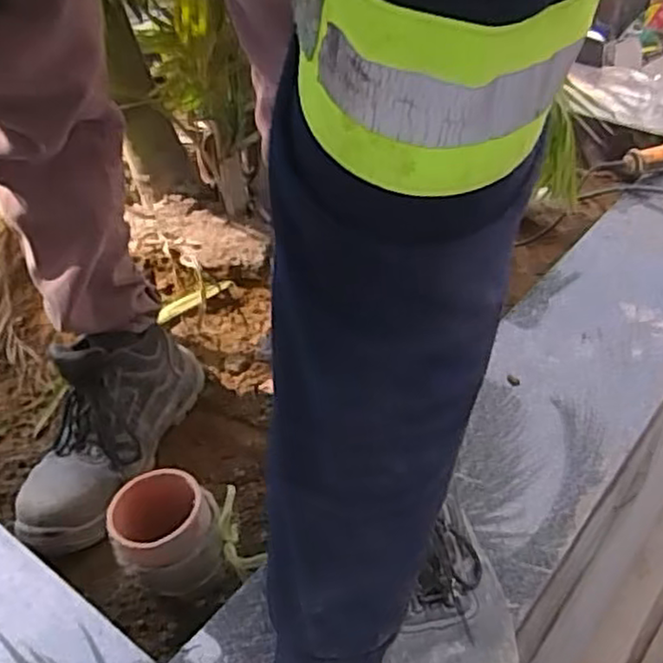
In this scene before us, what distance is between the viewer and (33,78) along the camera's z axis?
553 millimetres

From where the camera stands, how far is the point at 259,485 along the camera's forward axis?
2.517ft

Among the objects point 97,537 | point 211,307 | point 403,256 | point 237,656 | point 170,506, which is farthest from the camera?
point 211,307

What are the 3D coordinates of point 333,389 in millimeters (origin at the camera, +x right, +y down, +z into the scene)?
(2, 22, 250)

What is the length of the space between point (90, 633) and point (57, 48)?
45.5 centimetres

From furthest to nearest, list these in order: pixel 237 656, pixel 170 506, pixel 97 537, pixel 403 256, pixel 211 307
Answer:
pixel 211 307, pixel 97 537, pixel 170 506, pixel 237 656, pixel 403 256

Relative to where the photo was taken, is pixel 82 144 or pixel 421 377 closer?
pixel 421 377

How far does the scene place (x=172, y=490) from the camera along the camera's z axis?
640 mm

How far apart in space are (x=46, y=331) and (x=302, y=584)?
877mm

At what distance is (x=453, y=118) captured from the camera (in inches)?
7.28

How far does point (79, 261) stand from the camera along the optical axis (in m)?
0.69

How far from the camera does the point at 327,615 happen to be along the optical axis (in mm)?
302

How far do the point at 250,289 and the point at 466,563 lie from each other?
0.58 meters

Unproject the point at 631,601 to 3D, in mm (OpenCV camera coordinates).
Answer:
(743, 669, 1538)

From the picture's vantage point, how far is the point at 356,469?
0.26 metres

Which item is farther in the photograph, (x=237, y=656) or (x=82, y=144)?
(x=82, y=144)

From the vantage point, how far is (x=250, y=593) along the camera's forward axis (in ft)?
1.90

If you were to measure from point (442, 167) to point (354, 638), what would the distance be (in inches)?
9.00

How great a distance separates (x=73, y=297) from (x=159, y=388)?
16.2 centimetres

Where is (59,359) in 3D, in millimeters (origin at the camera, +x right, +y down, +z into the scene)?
(-277, 33, 750)

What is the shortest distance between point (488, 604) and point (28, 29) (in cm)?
53.4

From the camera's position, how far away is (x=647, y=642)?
1.63m

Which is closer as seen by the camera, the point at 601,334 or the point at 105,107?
the point at 105,107
